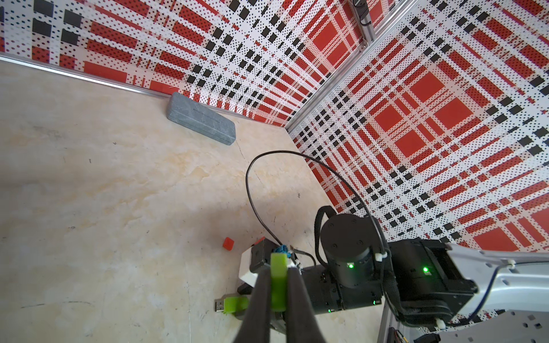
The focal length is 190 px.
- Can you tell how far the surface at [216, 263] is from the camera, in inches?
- 12.5 in
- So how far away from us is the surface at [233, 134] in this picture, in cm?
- 50.3 cm
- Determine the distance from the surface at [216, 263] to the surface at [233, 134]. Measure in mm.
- 297 mm
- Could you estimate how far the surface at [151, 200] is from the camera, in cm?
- 30.4 cm
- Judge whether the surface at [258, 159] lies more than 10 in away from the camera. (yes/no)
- yes
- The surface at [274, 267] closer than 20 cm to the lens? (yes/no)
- yes
